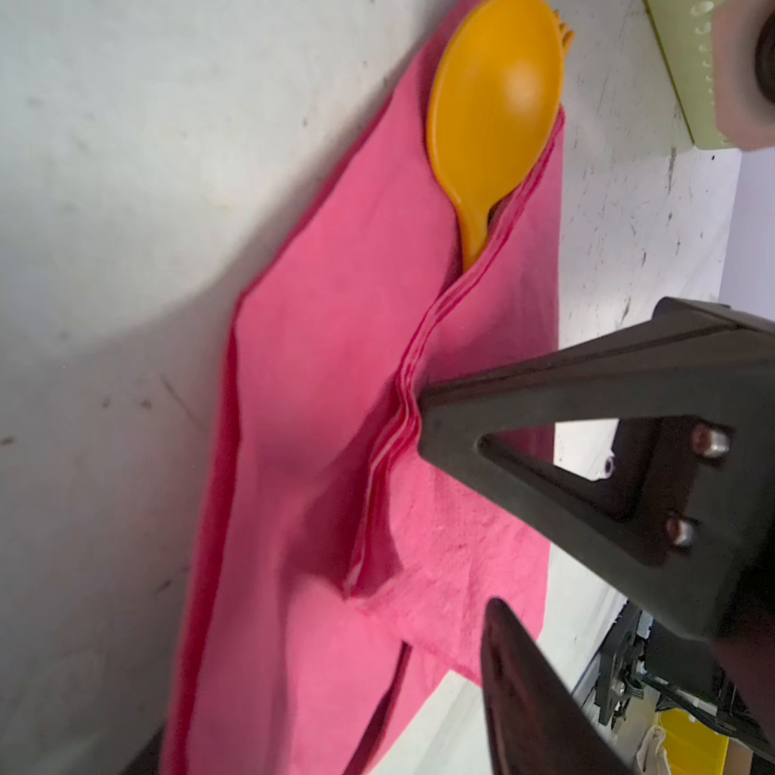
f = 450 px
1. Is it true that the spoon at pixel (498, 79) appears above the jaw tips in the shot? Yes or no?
Yes.
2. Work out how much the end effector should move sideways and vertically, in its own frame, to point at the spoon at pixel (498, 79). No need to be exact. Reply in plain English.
The sideways and vertical offset from the gripper's axis to the spoon at pixel (498, 79) is 3 centimeters to the right and 10 centimeters up.
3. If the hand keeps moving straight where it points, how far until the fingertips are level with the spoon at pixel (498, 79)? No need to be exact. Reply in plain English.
In the pointing direction, the distance still to close between the jaws and the spoon at pixel (498, 79) is 6 centimeters.
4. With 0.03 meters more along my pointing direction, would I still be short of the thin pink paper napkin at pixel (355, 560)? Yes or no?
No.
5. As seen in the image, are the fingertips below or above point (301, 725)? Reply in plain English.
The fingertips appear above point (301, 725) in the image.
